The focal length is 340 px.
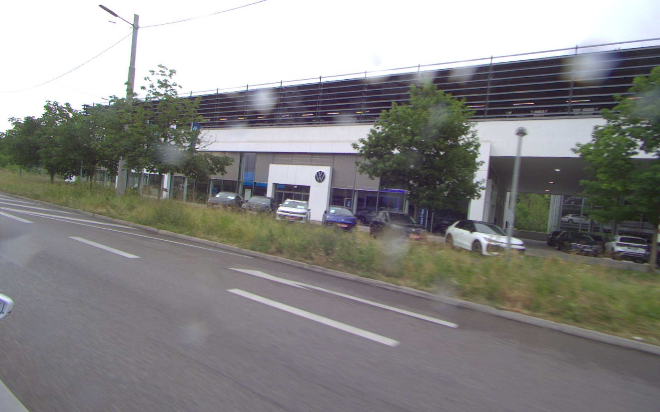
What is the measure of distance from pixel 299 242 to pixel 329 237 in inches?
36.2

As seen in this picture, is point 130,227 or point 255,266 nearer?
point 255,266

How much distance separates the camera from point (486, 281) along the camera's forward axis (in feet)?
24.8

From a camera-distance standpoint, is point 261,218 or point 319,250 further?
point 261,218

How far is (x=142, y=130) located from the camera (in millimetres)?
17738

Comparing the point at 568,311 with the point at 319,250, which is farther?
the point at 319,250

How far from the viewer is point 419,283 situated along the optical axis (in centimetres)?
797

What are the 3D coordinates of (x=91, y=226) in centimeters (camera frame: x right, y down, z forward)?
(-851, 38, 1204)

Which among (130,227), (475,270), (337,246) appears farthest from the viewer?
(130,227)

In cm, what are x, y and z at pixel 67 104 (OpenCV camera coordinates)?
(-2324, -938, 2990)

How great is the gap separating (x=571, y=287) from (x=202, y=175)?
48.4 ft

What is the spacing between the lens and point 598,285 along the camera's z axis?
26.9 ft

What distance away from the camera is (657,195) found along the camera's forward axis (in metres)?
13.1

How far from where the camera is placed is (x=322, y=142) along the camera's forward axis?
3138cm

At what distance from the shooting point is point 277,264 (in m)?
9.39

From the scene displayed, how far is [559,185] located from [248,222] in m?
36.2

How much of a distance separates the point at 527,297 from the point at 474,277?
44.7 inches

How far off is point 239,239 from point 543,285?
8.64 meters

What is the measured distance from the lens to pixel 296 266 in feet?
30.2

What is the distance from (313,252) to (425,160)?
9647 mm

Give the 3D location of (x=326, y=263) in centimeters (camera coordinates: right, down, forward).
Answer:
(-13, 125, 919)

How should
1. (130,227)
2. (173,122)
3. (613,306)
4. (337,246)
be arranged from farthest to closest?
(173,122)
(130,227)
(337,246)
(613,306)

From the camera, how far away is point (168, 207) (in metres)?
14.0
